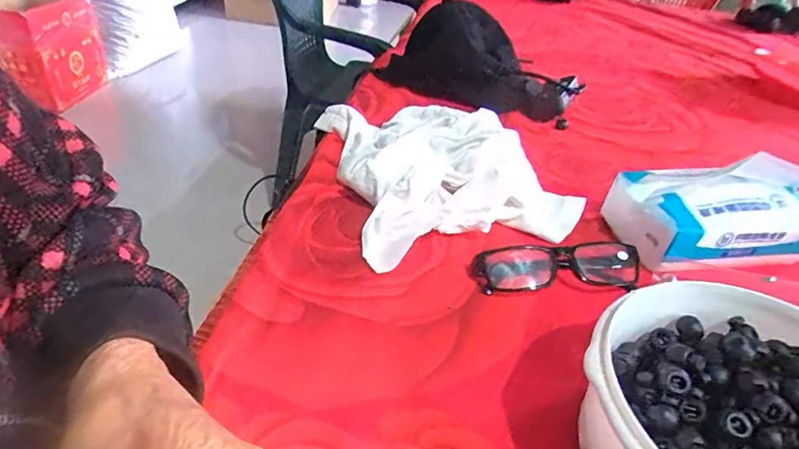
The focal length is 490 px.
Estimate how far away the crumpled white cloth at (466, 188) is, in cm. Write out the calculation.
Endpoints: (315, 124), (584, 206)
Physical span ≈ 29.0 cm
Apparent span = √((584 − 315)² + (206 − 124)²) = 281 px
Depth = focal length × physical span / apparent span = 490 × 29.0 / 281 = 50.6 cm
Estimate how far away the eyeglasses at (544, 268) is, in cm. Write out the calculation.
Endpoints: (470, 270), (639, 265)
Physical span ≈ 13.7 cm
Apparent span = √((639 − 470)² + (270 − 265)²) = 169 px
Depth = focal length × physical span / apparent span = 490 × 13.7 / 169 = 39.7 cm
